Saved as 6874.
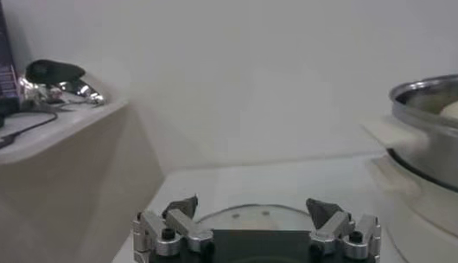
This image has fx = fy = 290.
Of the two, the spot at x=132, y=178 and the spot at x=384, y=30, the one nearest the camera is the spot at x=384, y=30.
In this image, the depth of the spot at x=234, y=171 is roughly 70.0cm.
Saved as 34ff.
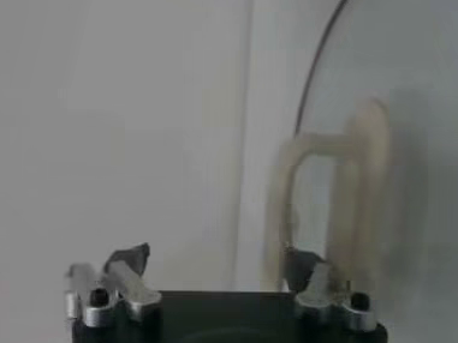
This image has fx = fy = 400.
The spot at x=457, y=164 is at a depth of 16.5cm.
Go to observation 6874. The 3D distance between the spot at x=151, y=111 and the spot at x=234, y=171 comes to 25.6cm.
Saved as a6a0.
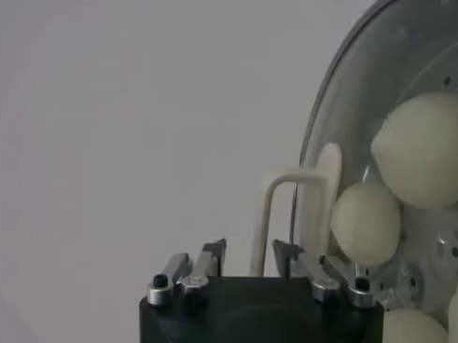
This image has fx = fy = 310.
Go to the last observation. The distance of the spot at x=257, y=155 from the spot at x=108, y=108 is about 24.9cm.
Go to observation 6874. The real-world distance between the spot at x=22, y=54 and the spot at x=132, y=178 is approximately 40.5cm.
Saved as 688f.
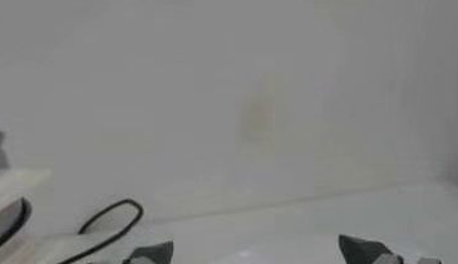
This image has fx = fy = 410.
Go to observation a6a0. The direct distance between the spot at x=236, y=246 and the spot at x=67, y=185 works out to 29.6cm.
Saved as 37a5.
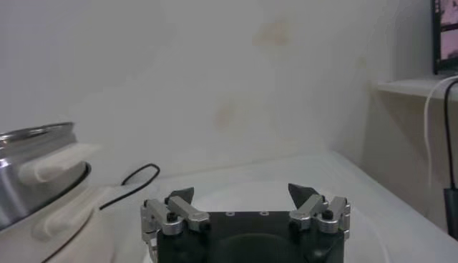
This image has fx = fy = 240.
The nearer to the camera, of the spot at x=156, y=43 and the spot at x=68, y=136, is the spot at x=68, y=136.
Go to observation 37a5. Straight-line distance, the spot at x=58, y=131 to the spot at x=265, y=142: 45.5cm.
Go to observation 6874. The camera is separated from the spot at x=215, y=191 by 62.7cm.
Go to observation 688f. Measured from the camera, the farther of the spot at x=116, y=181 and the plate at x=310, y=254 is the spot at x=116, y=181.
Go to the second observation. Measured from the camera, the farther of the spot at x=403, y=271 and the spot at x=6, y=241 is the spot at x=6, y=241.
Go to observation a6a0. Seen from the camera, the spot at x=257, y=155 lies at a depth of 51.2cm.
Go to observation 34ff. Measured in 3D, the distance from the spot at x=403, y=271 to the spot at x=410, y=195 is 3.8cm.
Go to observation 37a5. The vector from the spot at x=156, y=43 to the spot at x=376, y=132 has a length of 60.6cm.
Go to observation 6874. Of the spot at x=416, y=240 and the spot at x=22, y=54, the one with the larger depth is the spot at x=22, y=54.
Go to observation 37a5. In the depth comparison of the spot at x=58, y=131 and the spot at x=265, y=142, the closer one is the spot at x=58, y=131.
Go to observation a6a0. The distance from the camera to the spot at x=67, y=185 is 50.4cm.
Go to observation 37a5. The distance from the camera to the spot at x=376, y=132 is 62.7cm.
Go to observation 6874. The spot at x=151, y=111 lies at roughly 72.1cm from the camera.
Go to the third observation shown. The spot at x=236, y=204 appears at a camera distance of 52.3cm.
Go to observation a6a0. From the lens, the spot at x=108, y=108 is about 48.8cm away.
